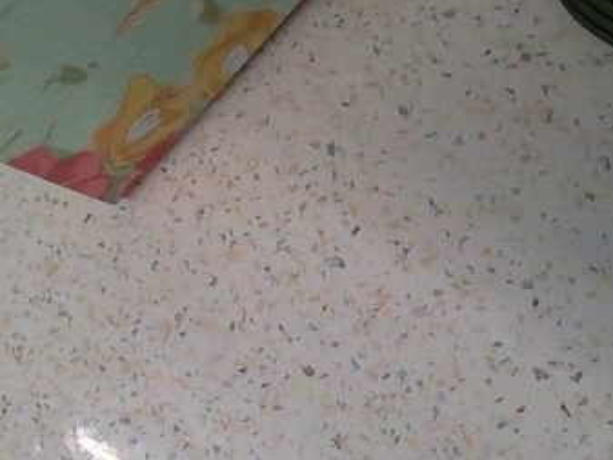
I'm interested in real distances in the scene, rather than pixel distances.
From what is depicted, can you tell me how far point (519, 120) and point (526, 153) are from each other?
11 mm

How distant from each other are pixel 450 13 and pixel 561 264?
89 mm

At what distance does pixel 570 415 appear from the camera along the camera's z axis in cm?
20.6

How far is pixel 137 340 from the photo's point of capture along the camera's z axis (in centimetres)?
25.1

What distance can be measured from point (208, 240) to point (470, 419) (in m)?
0.105

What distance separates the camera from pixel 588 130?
0.720 ft

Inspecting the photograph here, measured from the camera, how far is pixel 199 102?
0.249 metres

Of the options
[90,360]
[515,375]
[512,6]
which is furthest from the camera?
[90,360]

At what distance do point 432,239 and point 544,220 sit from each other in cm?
3.4

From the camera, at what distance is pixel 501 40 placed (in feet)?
0.763

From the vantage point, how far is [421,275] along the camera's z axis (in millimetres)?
226

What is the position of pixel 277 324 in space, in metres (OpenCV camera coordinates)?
(-0.010, 0.032, 0.237)

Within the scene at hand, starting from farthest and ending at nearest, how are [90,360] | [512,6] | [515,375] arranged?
[90,360], [512,6], [515,375]

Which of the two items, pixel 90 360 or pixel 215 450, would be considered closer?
pixel 215 450

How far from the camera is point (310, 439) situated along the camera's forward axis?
22.6 centimetres

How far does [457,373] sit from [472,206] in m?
0.052

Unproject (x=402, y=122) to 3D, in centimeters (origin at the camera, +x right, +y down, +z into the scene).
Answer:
(3.1, -3.5, 23.7)

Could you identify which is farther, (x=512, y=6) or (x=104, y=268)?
(x=104, y=268)

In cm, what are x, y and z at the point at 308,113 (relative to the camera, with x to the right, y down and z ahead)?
(0.0, -4.0, 24.8)

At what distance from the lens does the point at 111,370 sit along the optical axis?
0.252m

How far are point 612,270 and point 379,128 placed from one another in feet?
0.275

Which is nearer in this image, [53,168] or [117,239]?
[53,168]

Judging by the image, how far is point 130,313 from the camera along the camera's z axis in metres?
0.254
